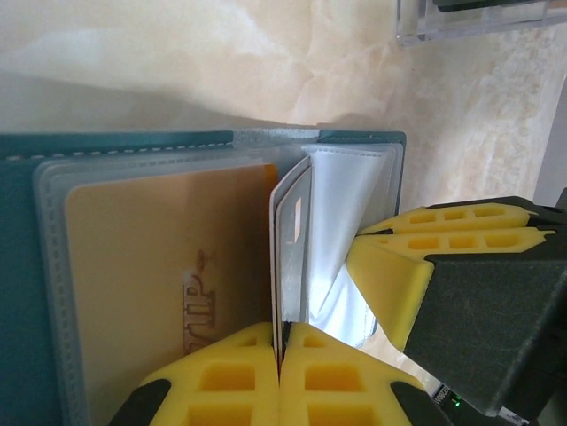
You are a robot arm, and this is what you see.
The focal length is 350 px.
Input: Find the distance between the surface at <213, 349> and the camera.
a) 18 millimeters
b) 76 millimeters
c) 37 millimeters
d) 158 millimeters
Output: b) 76 millimeters
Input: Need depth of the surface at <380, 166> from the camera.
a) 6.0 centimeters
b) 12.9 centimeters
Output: b) 12.9 centimeters
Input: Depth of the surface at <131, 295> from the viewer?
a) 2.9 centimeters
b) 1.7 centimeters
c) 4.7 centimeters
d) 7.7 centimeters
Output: d) 7.7 centimeters
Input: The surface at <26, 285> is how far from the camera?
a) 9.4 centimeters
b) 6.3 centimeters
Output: b) 6.3 centimeters
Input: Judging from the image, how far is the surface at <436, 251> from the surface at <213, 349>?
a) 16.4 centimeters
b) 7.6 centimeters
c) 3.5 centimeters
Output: b) 7.6 centimeters
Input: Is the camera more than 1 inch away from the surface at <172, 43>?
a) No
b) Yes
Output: b) Yes
